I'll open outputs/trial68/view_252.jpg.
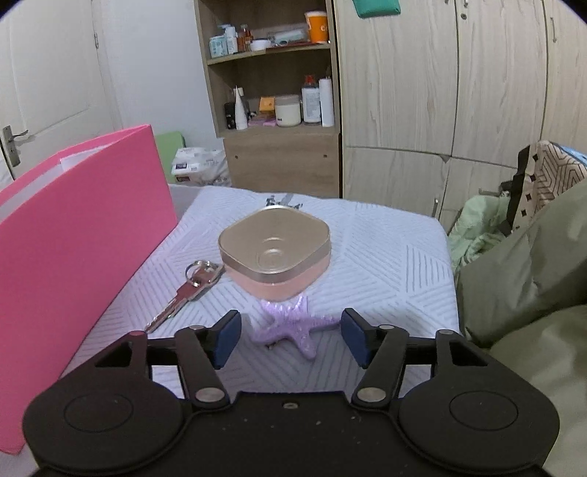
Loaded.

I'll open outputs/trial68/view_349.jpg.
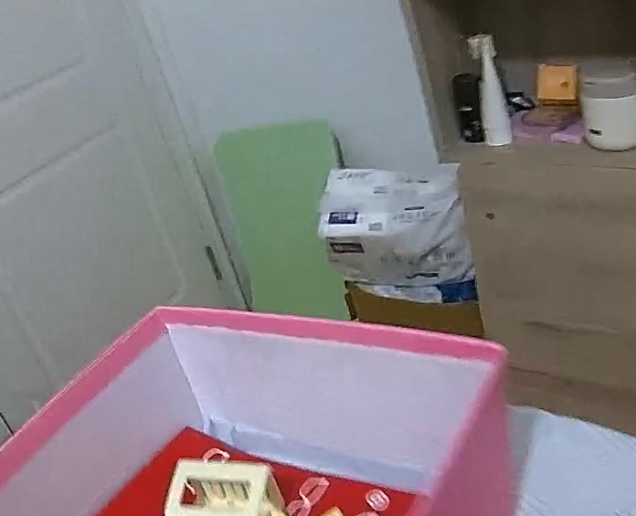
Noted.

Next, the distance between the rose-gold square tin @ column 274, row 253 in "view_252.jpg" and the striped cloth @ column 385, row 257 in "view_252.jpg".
0.091 m
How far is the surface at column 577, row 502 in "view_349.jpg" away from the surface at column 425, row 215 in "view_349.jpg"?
1.028 m
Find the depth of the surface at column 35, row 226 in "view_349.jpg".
1.458 m
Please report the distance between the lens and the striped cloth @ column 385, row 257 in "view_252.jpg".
0.211 m
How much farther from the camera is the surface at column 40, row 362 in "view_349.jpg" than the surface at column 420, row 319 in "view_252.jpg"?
1.306 m
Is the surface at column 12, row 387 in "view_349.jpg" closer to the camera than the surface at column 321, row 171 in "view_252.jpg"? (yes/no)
no
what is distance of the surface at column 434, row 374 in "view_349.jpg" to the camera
0.301 m
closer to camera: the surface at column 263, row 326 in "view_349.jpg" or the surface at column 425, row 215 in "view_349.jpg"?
the surface at column 263, row 326 in "view_349.jpg"
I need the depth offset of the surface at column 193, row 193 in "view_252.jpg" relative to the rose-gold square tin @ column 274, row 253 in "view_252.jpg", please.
0.147 m
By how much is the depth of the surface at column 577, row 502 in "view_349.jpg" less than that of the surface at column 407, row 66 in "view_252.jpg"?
0.336 m
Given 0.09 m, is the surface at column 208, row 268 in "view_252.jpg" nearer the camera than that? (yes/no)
no
